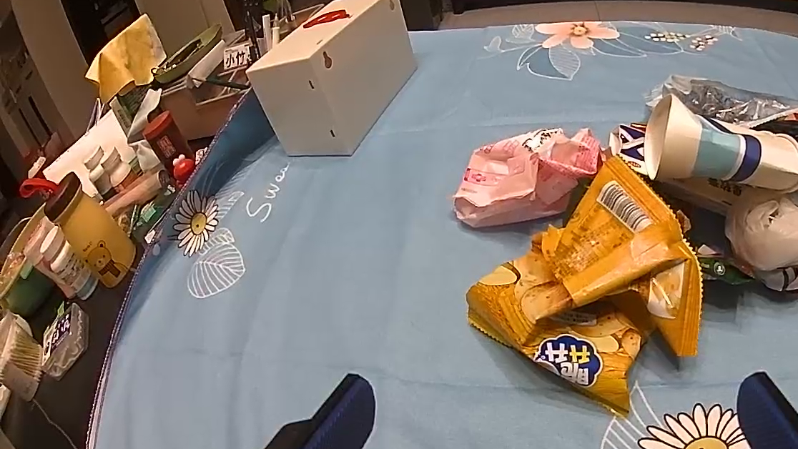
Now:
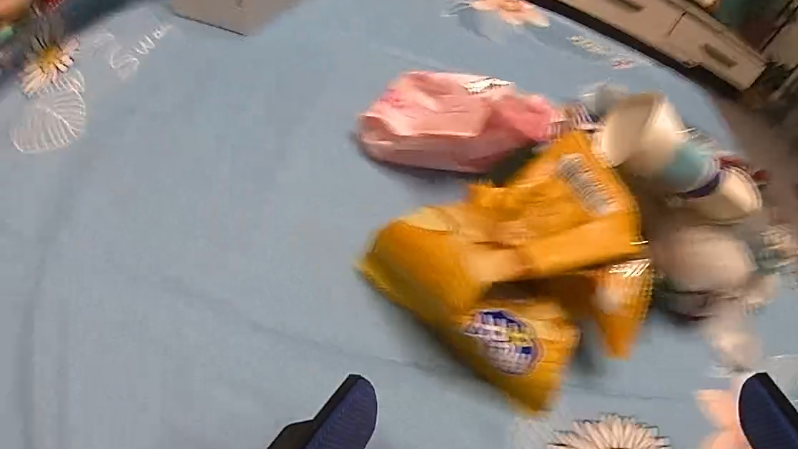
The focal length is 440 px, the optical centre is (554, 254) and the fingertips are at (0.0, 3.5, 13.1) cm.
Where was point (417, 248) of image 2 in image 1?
[491, 302]
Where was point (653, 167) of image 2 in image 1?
[681, 168]
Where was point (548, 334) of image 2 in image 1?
[608, 348]
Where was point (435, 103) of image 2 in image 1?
[505, 167]
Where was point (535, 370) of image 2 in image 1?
[596, 381]
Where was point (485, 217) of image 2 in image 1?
[545, 261]
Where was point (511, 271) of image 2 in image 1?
[553, 307]
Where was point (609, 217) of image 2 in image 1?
[643, 232]
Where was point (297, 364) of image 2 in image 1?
[435, 402]
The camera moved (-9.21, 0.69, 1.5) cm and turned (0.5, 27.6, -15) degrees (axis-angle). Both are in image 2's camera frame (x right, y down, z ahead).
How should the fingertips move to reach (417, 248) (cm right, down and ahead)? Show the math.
Same point in image 1: (491, 302)
Lens distortion: small
Corrected for the turn = (491, 302) rotated by (-0.5, -27.6, 15) degrees = (225, 263)
Shift in x = 225 - 417 = -192 px
Pixels from centre = 225 - 554 = -329 px
Depth = (focal length * move right - pixels from centre * move ahead) / shift = (440 * (-9.21) - (-329) * 1.5) / (-192) = (-4052.4 - (-493.5)) / (-192) = -3558.9 / (-192) = 18.5 cm
Right of the camera: about -6.0 cm
Down from the camera: about -0.3 cm
From the fingertips = (right, down, depth) - fingertips = (-6.0, -0.3, 18.5) - (0.0, 3.5, 13.1) = (-6.0, -3.8, 5.4) cm
Between the fingers? no
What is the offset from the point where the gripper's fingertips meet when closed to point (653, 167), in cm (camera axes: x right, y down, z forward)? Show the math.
Same point in image 1: (681, 168)
Lens distortion: small
Corrected for the turn = (681, 168) rotated by (-0.5, -27.6, 15) degrees = (484, 182)
Shift in x = 484 - 653 = -169 px
Pixels from centre = 484 - 554 = -70 px
Depth = (focal length * move right - pixels from centre * move ahead) / shift = (440 * (-9.21) - (-70) * 1.5) / (-169) = (-4052.4 - (-105)) / (-169) = -3947.4 / (-169) = 23.4 cm
Right of the camera: about 5.4 cm
Down from the camera: about -4.7 cm
From the fingertips = (right, down, depth) - fingertips = (5.4, -4.7, 23.4) - (0.0, 3.5, 13.1) = (5.4, -8.2, 10.3) cm
Between the fingers? no
